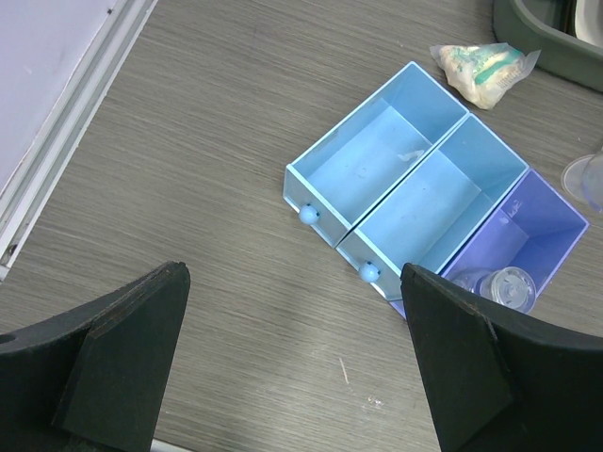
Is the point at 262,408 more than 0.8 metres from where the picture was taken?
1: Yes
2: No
2
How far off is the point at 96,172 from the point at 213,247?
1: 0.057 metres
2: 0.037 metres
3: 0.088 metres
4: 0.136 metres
4
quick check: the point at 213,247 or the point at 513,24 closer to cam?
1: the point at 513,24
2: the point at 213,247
2
